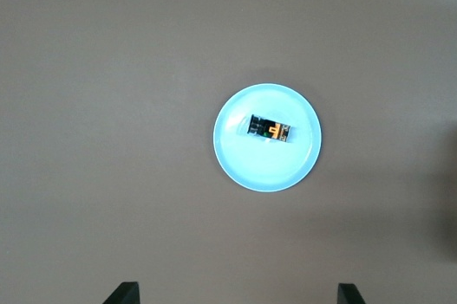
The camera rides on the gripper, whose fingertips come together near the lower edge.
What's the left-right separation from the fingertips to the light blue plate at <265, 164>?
right 2.1 centimeters
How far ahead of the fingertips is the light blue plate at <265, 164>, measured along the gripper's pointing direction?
about 43.7 centimeters
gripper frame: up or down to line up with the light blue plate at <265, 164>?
up
